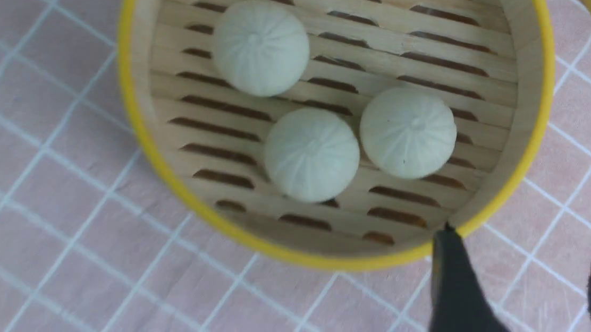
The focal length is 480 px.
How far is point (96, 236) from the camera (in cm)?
30.6
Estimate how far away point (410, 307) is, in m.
0.31
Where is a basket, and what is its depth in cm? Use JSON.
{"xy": [423, 17], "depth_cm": 27.8}
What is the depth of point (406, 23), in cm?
27.8
